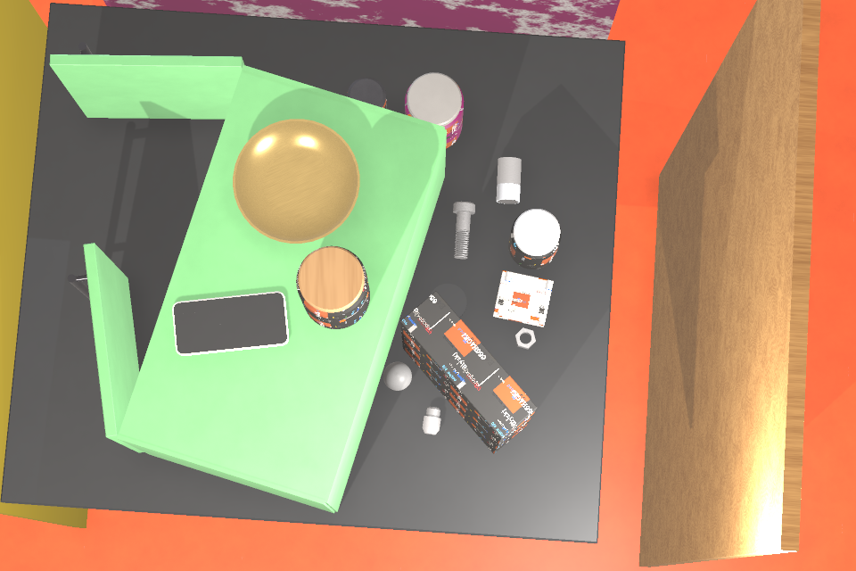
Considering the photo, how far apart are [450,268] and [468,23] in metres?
0.667

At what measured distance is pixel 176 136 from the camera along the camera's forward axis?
284.8 centimetres

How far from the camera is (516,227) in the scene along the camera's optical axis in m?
2.710

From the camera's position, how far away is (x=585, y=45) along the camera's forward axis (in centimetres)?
286.8

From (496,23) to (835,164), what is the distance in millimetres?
835

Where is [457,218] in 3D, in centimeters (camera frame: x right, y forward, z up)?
(4.2, 280.9, 9.4)

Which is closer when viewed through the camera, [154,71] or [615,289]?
[154,71]

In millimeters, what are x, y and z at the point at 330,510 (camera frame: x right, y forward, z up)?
(-131, 2691, -302)

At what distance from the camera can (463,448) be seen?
2782 millimetres

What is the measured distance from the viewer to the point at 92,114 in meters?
2.830

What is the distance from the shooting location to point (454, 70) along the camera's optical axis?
2.863 metres

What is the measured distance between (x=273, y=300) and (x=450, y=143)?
443mm

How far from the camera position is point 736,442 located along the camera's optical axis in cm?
258.2

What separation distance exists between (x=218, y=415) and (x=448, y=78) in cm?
56.6

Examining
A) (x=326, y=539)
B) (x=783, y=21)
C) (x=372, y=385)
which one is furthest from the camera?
(x=326, y=539)

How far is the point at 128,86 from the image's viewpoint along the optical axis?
2.671 m

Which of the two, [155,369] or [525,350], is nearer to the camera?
[155,369]
